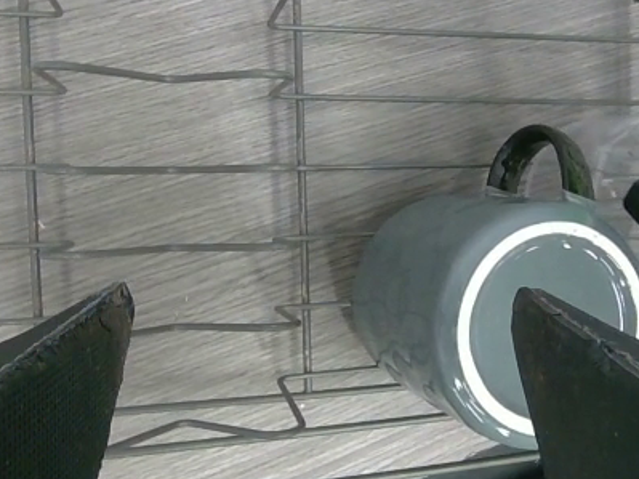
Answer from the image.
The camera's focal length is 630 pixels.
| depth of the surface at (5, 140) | 26.6 centimetres |
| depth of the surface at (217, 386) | 29.2 centimetres |
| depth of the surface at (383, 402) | 31.0 centimetres |
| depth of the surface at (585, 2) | 31.8 centimetres |
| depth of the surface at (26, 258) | 27.1 centimetres |
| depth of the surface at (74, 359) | 11.8 centimetres |
